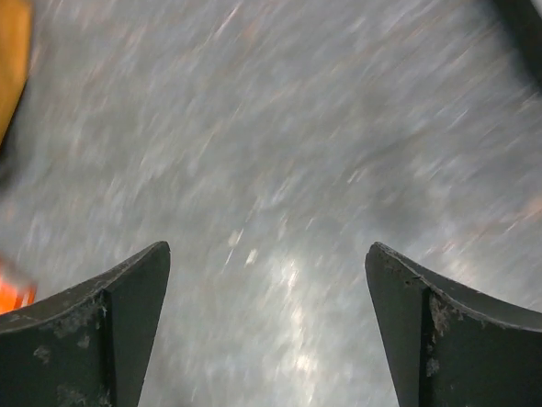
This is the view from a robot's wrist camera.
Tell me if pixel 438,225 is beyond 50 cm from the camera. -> No
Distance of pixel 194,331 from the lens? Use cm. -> 35.7
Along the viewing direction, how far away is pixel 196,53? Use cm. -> 36.6
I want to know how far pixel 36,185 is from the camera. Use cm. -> 44.4
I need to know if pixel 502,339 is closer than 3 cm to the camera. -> No
